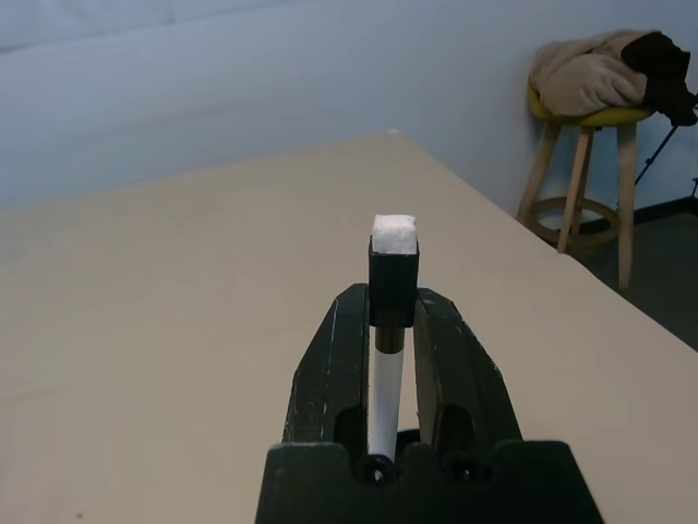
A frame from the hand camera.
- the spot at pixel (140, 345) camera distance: 46 cm.
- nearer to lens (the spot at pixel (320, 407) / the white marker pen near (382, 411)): The spot at pixel (320, 407).
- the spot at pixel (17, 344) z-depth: 49 cm.
